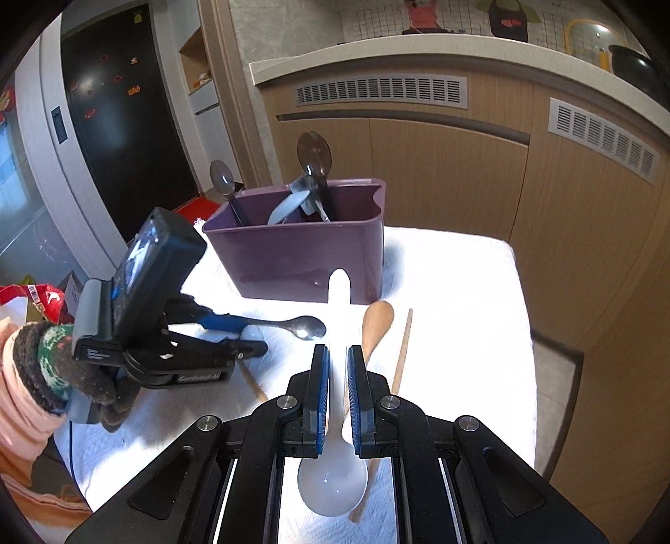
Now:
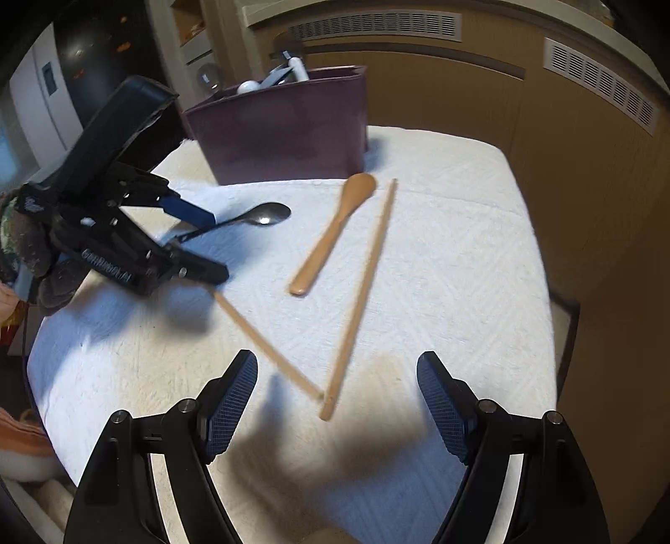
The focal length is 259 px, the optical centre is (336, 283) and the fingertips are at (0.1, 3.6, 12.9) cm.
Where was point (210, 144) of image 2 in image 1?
[231, 264]
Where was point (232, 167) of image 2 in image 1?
[254, 284]
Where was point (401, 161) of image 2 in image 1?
[416, 273]
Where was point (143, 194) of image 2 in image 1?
[179, 314]
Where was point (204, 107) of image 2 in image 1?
[226, 231]
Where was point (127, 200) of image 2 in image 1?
[167, 321]
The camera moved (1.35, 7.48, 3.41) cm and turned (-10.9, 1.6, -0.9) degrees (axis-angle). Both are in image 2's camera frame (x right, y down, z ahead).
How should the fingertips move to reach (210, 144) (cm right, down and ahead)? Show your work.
In image 1: (231, 264)
Lens distortion: too large to triangulate
Depth by eye: about 22.4 cm
Right of the camera: about -13.5 cm
Down from the camera: about -14.9 cm
From the fingertips = (right, down, depth) - fingertips = (-13.5, -14.9, 22.4) - (0.1, 3.6, 12.9) = (-13.6, -18.5, 9.5) cm
If I closed now, would that point be between the fingertips? no
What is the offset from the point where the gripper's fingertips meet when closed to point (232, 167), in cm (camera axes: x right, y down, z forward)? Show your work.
In image 1: (254, 284)
Lens distortion: too large to triangulate
Depth by eye: about 24.9 cm
Right of the camera: about -11.5 cm
Down from the camera: about -12.9 cm
From the fingertips = (right, down, depth) - fingertips = (-11.5, -12.9, 24.9) - (0.1, 3.6, 12.9) = (-11.6, -16.5, 12.0) cm
If I closed now, would that point be between the fingertips? no
